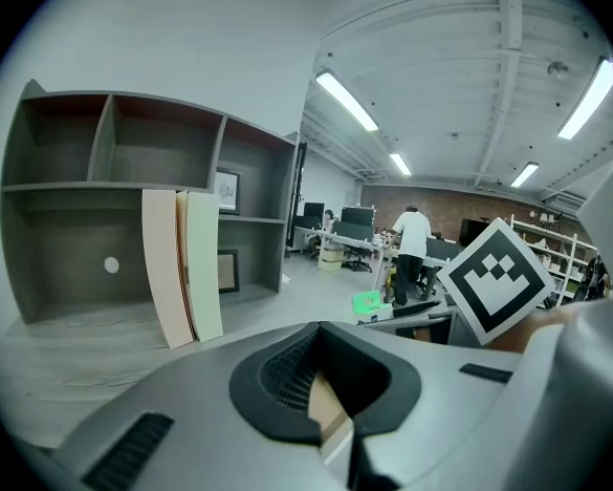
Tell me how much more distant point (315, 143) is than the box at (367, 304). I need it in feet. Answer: Around 10.4 feet.
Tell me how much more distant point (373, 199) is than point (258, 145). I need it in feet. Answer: Around 14.5 feet.
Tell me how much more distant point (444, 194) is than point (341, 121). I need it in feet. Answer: Around 3.8 feet.
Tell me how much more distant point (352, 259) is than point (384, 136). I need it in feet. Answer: Around 3.8 feet.
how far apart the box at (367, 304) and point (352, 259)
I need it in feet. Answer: Around 12.3 feet.
